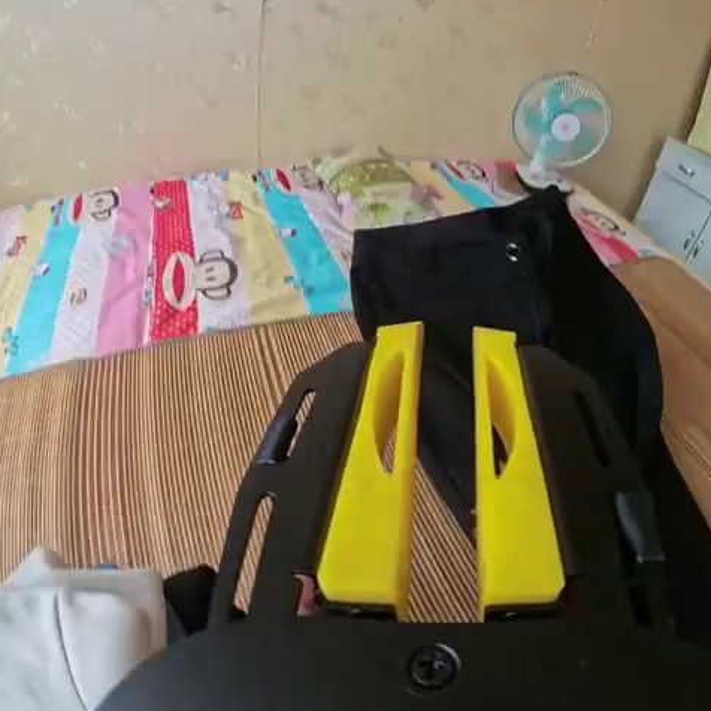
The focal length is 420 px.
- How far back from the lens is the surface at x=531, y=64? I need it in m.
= 1.70
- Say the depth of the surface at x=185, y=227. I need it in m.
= 1.36
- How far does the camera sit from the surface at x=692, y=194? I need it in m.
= 2.12
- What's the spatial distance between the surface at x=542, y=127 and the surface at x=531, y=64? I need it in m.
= 0.40
